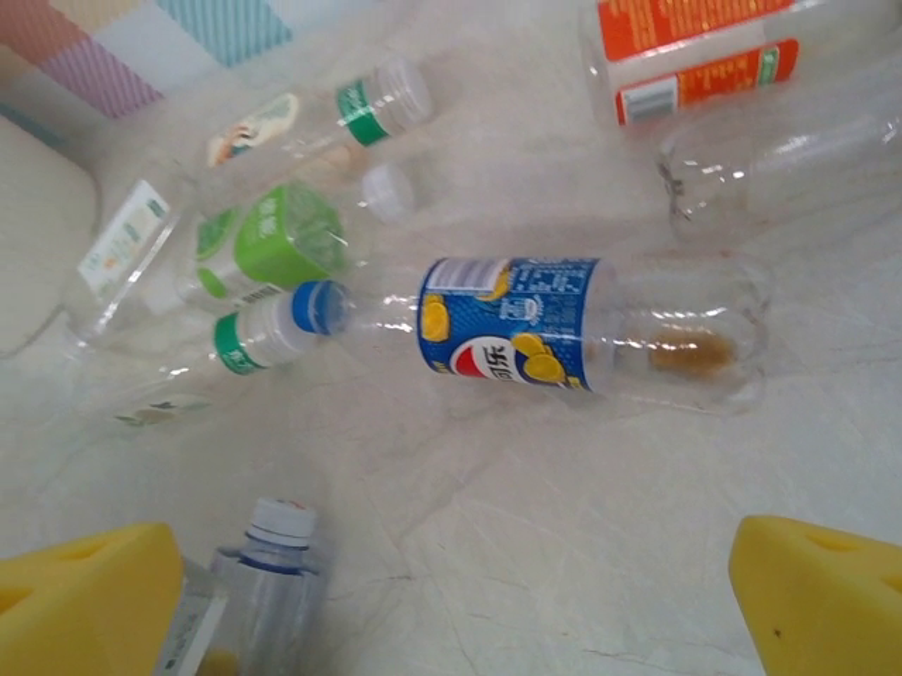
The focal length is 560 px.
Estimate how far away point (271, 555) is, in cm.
26.9
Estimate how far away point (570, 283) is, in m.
0.219
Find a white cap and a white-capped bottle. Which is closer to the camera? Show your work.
White cap: pixel (279, 521), depth ≈ 27.5 cm
White-capped bottle: pixel (658, 57), depth ≈ 24.1 cm
Comparison: 24.1 < 27.5
Answer: white-capped bottle
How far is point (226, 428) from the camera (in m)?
0.365
